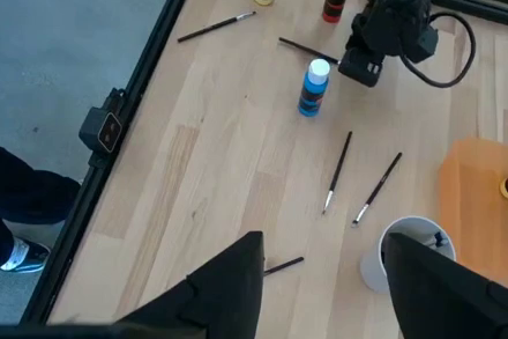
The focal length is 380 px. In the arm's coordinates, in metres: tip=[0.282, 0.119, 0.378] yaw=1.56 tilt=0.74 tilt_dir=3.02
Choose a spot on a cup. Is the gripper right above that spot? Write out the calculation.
Cup: pixel (417, 227)
Where the gripper would land: (269, 312)
Gap right in the image ≈ 0.158 m
Gap up in the image ≈ 0.087 m
Image right, in the arm's axes = (cos(yaw), sin(yaw)) = (cos(1.56), sin(1.56)) = (0.011, 1.000)
Image up, in the arm's axes = (-sin(yaw), cos(yaw)) = (-1.000, 0.011)
Move = gap right × image right + gap up × image up = 0.158 × (0.011, 1.000) + 0.087 × (-1.000, 0.011) = (-0.085, 0.159) m
Target = tip + move = (0.282, 0.119) + (-0.085, 0.159) = (0.197, 0.278) m
Length of the move = √((-0.085)² + 0.159²) = 0.180 m
Lined up (within 0.02 m)? 0.180 ≥ 0.02, so no
